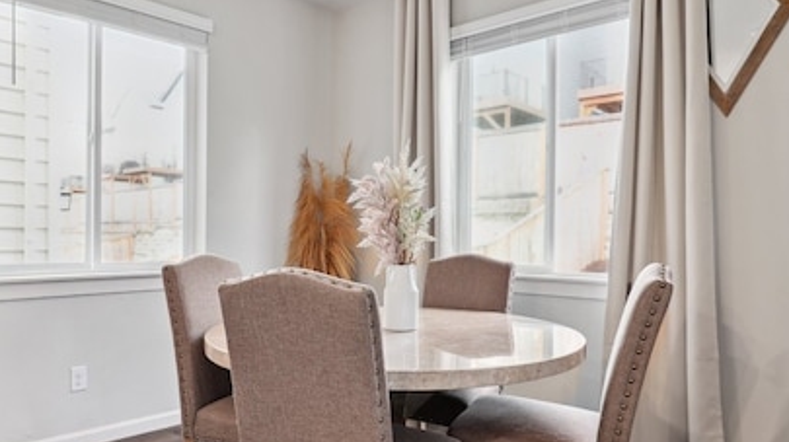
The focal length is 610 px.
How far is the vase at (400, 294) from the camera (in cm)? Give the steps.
Edges: (400, 264), (400, 332)
Actual size ≈ 24.3 cm
Apparent size = 332 - 264 = 68 px
Depth = focal length * actual size / apparent size = 610 * 24.3 / 68 = 218.0 cm
